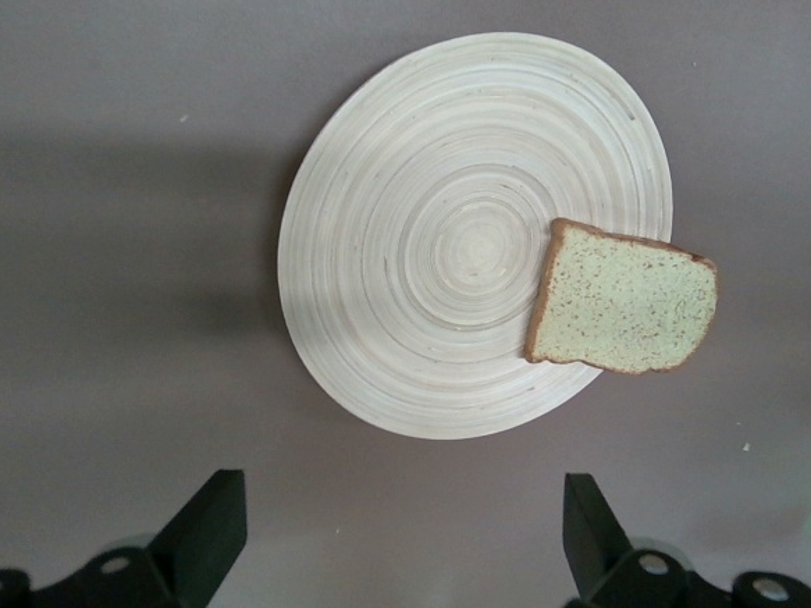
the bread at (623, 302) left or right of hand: right
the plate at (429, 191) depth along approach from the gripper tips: 8.5 inches
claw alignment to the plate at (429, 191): 0.1 inches to the right and 4.1 inches up
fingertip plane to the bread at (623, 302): 10.0 inches
